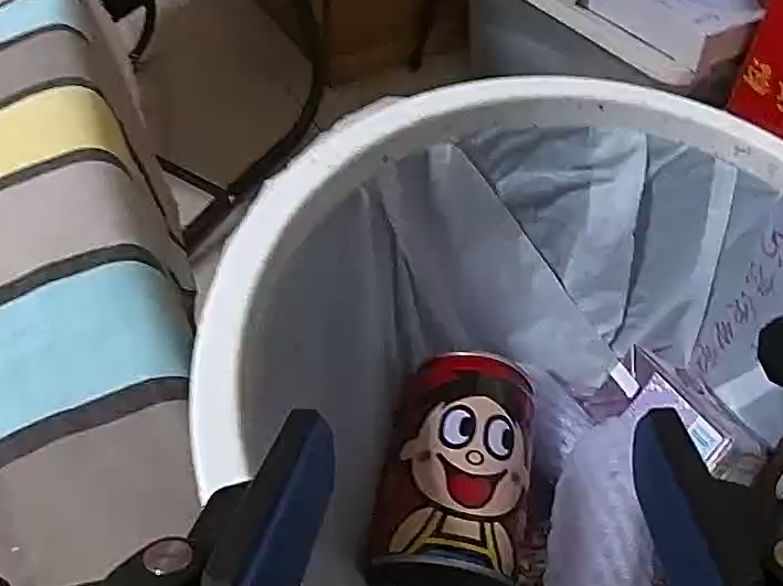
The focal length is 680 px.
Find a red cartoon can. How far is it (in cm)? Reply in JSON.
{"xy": [450, 513], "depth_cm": 20.0}
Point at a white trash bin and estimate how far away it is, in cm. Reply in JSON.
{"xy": [332, 289], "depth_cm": 20.3}
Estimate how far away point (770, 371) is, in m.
0.166
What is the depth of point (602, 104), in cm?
24.6
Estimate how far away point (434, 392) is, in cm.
23.5
